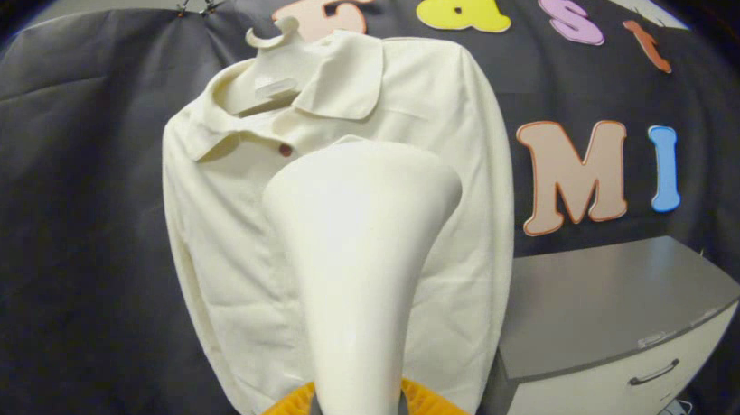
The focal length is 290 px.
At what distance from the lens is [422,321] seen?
286 millimetres

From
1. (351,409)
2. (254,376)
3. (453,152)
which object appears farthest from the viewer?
(254,376)

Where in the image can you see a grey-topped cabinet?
(609, 308)

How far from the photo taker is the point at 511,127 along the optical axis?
60.7 cm

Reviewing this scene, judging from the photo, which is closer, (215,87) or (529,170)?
(215,87)

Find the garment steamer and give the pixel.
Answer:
[360,281]

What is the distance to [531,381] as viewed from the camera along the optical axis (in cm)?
22.8

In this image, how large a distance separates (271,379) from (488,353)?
0.29 m

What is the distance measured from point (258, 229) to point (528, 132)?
0.62 metres

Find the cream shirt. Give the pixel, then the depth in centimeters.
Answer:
[229, 281], 30.7 centimeters

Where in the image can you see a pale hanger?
[273,41]

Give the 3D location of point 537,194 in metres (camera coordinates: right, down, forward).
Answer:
(0.404, -0.051, 0.626)

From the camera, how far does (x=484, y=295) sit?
0.27 m

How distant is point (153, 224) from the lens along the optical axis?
1.631ft

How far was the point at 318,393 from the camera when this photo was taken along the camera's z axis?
94 mm

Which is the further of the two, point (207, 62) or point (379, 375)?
point (207, 62)

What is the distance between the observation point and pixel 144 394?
37.2 centimetres

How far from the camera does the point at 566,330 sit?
288 millimetres

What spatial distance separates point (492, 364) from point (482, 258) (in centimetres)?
16.8

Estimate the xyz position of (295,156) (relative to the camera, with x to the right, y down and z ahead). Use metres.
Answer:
(-0.072, -0.059, 0.278)

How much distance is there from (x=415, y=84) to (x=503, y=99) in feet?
1.49
